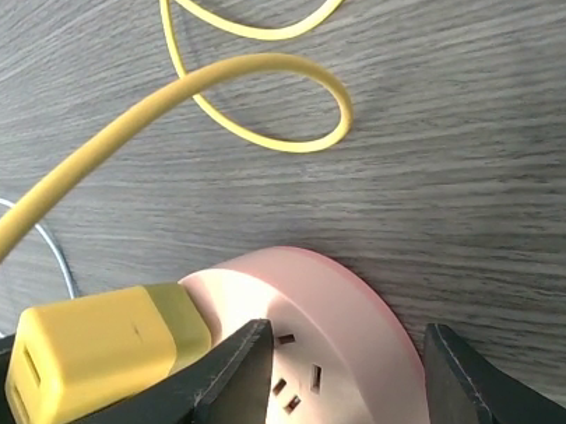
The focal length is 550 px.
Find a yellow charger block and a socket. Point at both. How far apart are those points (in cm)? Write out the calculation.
Yellow charger block: pixel (87, 351), depth ≈ 13.7 cm
Socket: pixel (348, 403), depth ≈ 14.0 cm
Difference across the image ≈ 6.7 cm
Depth difference = 14.0 − 13.7 = 0.3 cm
Distance = √(difference across the image² + depth difference²) = √(6.7² + 0.3²) = 6.7 cm
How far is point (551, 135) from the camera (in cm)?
11.6
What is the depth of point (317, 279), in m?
0.156
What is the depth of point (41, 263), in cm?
35.1
